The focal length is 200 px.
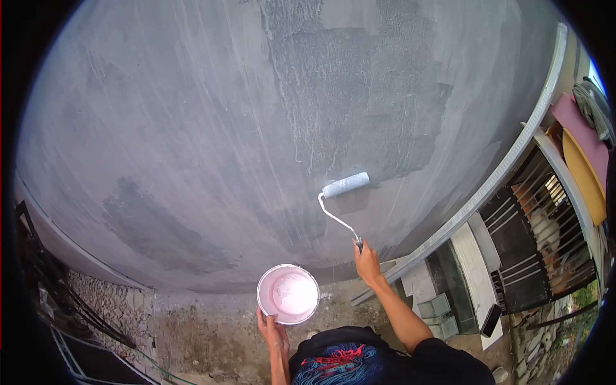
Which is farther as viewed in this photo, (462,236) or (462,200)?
(462,236)

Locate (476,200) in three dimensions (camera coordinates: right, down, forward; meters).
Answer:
(0.535, 0.016, 0.516)

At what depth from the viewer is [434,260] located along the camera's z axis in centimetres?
97.3

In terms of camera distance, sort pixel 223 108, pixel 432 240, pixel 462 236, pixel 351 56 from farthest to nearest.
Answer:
pixel 462 236
pixel 432 240
pixel 223 108
pixel 351 56

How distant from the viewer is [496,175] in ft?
1.412

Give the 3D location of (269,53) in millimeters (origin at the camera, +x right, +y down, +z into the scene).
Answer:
(-72, -208, 231)

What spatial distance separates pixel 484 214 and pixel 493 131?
0.547 m

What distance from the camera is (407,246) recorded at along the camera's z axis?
3.360 ft

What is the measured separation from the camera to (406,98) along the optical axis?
32.3 cm

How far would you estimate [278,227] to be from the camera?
2.050 feet

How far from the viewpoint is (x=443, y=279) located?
86.7cm

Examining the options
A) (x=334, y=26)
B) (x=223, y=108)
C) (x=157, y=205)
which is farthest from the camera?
(x=157, y=205)

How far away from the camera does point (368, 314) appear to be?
4.040 ft

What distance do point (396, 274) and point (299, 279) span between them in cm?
52.7

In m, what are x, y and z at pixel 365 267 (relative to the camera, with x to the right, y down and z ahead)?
(0.136, 0.207, 0.528)

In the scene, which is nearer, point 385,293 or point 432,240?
point 385,293

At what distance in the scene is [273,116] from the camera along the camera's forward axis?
32.1cm

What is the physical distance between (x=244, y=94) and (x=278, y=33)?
0.115 m

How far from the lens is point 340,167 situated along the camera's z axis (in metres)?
0.450

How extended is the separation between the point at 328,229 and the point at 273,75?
0.529 meters

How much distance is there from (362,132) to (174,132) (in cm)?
37.5

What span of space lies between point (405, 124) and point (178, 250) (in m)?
0.931

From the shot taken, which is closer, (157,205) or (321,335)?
(157,205)
